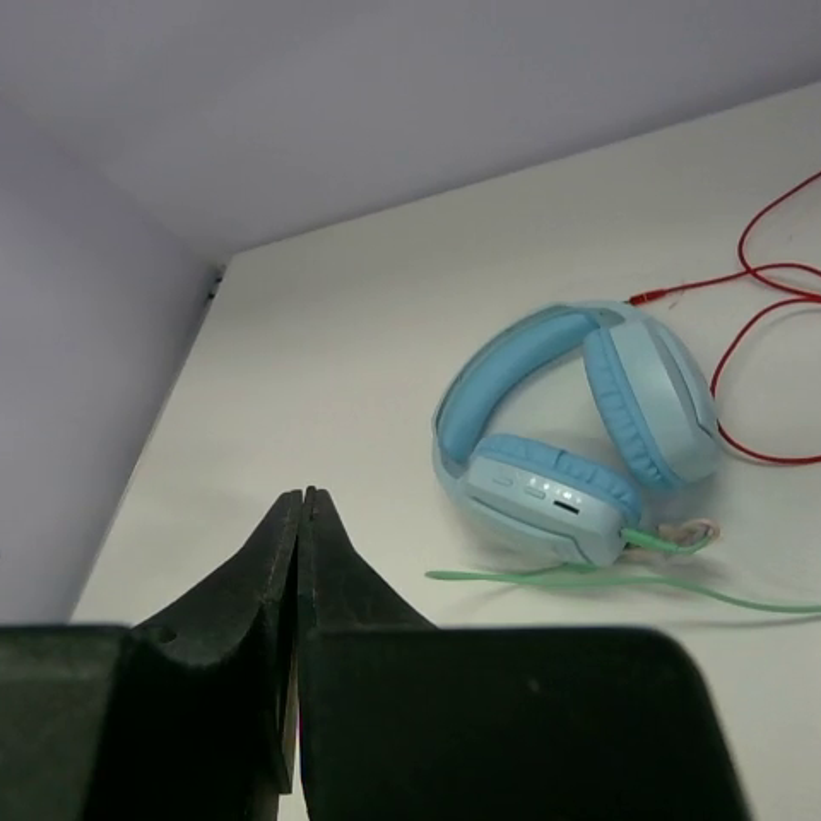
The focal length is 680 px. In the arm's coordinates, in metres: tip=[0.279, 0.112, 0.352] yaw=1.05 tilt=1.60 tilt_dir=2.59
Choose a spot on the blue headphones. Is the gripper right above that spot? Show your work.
Blue headphones: at (553, 503)
Where the gripper would land: (725, 789)
Gap right in the image ≈ -0.018 m
Gap up in the image ≈ 0.134 m
Image right, in the arm's axes = (cos(yaw), sin(yaw)) = (cos(1.05), sin(1.05)) = (0.498, 0.867)
Image up, in the arm's axes = (-sin(yaw), cos(yaw)) = (-0.867, 0.498)
Move = gap right × image right + gap up × image up = -0.018 × (0.498, 0.867) + 0.134 × (-0.867, 0.498) = (-0.125, 0.051) m
Goal = tip + move = (0.279, 0.112) + (-0.125, 0.051) = (0.154, 0.163) m
Distance to move = √((-0.125)² + 0.051²) = 0.135 m
Lined up (within 0.02 m)? 0.135 ≥ 0.02, so no
